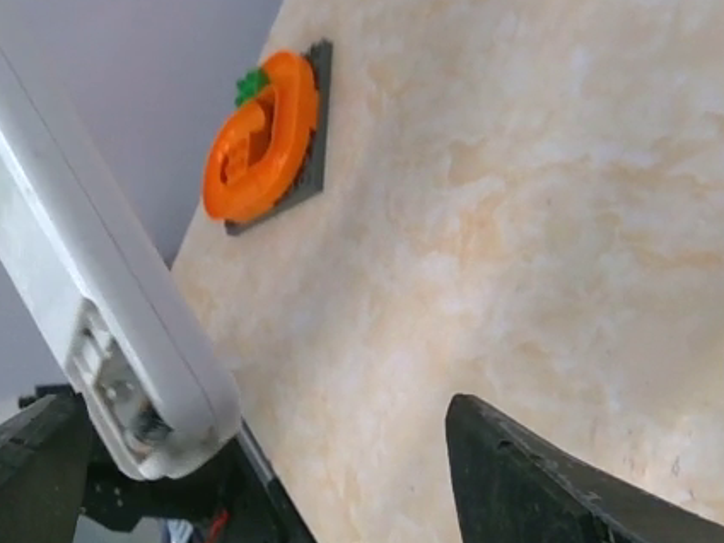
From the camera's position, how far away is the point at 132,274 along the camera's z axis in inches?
4.96

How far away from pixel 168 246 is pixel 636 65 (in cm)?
53.7

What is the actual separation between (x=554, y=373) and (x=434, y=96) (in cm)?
20.1

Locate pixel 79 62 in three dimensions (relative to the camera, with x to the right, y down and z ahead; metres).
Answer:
(-0.259, -0.192, 0.661)

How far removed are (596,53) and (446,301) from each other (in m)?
0.145

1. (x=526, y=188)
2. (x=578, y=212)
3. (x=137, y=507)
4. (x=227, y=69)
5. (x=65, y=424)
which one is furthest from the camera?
(x=227, y=69)

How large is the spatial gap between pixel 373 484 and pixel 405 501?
3.0 cm

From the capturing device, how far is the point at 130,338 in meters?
0.124

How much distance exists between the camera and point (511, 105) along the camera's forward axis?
418 mm

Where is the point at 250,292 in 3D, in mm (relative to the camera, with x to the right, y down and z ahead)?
(-91, 17, 593)

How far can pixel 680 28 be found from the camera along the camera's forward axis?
0.348 meters

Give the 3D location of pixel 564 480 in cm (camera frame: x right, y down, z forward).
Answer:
(2.6, 2.8, 9.9)

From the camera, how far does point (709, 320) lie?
30.2cm

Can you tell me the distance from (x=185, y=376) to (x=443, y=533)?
0.287 metres

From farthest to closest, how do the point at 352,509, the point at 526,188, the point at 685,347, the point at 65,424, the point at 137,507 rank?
the point at 137,507 > the point at 352,509 > the point at 526,188 > the point at 685,347 > the point at 65,424

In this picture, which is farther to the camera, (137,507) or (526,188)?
(137,507)

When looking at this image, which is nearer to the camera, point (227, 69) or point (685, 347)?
point (685, 347)

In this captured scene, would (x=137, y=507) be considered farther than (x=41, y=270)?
Yes

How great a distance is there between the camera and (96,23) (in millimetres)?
654

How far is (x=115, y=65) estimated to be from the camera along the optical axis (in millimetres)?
678

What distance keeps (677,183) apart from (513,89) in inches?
4.75

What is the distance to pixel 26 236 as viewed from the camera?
14.0cm

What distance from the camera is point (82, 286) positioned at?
4.96 inches
